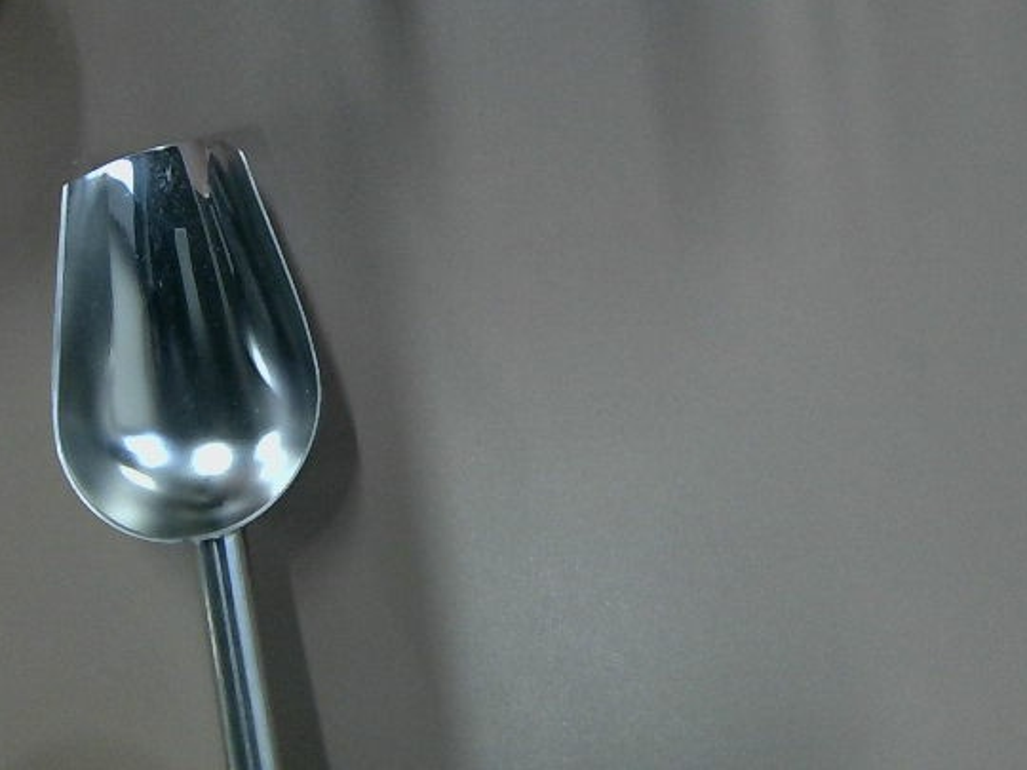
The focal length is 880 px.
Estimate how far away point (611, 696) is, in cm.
35.0
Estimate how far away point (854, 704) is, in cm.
34.6
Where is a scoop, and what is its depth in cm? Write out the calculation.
Pixel: (187, 379)
Opposite edges: (59, 455), (305, 455)
Span in the image = 305 - 59 = 246 px
Physical span ≈ 8.6 cm
Depth = focal length * physical span / span in the image = 880 * 8.6 / 246 = 30.8 cm
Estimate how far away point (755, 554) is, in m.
0.344
